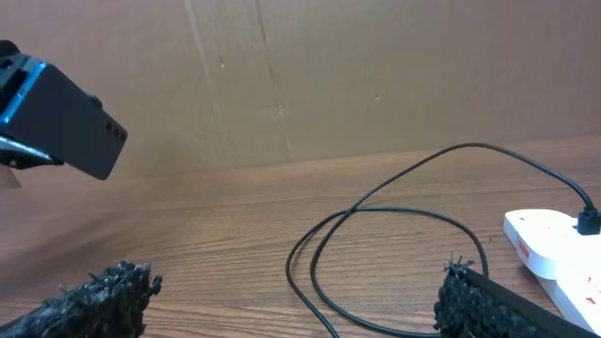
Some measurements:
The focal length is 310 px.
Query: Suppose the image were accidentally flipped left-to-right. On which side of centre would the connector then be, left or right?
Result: left
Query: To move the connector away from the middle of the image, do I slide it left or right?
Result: right
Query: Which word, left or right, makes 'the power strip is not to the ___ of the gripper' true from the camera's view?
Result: left
